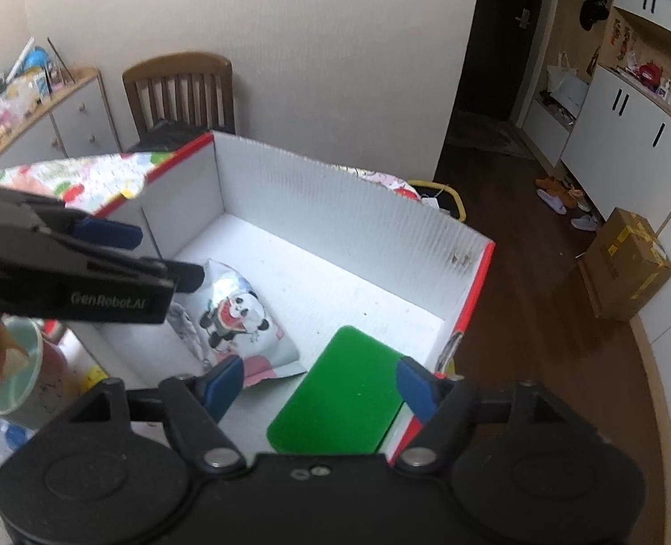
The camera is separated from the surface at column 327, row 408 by 0.213 meters.
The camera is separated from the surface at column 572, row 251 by 1.503 meters.
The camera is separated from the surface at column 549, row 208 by 1.734 meters.
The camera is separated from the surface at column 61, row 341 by 0.247 meters.
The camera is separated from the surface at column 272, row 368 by 0.240 meters.
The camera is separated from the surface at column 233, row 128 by 0.976 meters.
